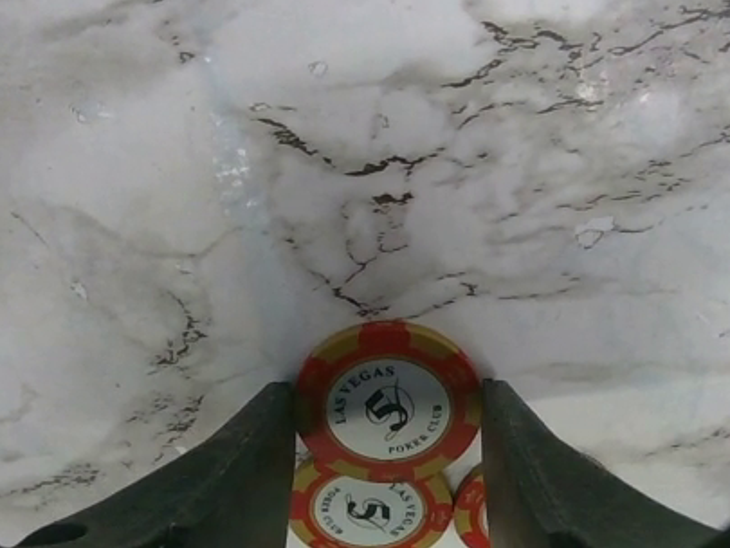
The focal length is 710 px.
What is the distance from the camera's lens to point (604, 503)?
0.261ft

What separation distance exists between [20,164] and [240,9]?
4.9cm

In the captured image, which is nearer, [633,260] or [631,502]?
[631,502]

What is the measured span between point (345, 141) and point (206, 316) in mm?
46

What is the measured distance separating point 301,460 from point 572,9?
81 mm

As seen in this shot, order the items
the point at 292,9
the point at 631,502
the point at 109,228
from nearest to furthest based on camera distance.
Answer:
the point at 631,502 → the point at 292,9 → the point at 109,228

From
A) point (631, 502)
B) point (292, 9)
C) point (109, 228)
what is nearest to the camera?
point (631, 502)

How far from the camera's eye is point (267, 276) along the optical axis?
137mm

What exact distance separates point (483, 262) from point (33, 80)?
0.272 ft

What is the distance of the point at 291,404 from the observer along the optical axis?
142 millimetres

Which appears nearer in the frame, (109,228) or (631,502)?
(631,502)

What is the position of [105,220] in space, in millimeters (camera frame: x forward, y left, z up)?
(133, 47, 10)

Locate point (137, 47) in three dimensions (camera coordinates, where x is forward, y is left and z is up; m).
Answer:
(0.117, 0.036, 0.036)

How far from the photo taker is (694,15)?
109 millimetres

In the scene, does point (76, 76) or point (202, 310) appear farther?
point (202, 310)

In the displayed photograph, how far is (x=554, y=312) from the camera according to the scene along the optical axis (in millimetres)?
138

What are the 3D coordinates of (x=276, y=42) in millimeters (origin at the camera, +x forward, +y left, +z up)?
(115, 14, 37)

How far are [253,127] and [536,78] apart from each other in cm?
4.8

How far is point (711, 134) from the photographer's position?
0.12m

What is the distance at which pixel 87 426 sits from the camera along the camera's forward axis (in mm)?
160

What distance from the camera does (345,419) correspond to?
0.492ft

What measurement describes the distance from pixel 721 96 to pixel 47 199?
11.9 cm

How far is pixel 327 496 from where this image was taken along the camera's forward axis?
0.16 meters
